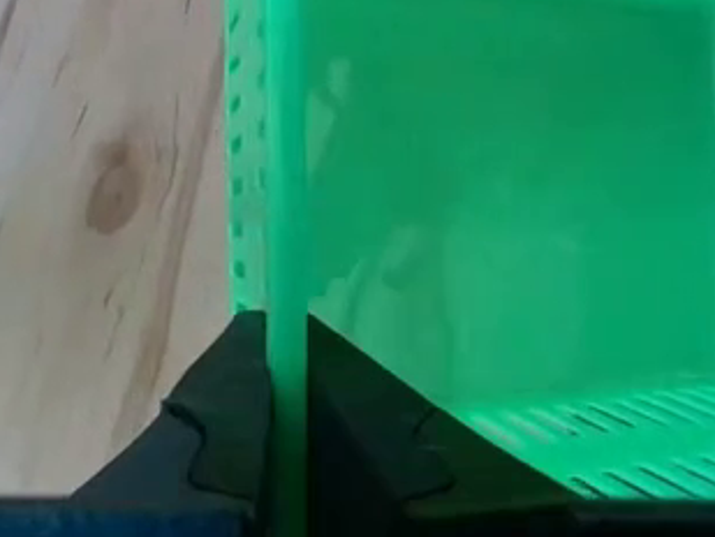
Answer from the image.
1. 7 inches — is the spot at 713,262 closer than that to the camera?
Nope.
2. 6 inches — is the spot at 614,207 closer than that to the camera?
Nope.
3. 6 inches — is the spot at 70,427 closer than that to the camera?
Nope.
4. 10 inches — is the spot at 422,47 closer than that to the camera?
Yep.
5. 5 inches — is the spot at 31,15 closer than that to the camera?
Nope.
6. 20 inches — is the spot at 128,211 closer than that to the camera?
Yep.
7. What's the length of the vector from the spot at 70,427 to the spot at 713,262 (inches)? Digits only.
8.1
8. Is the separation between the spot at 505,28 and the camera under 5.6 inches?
Nope.
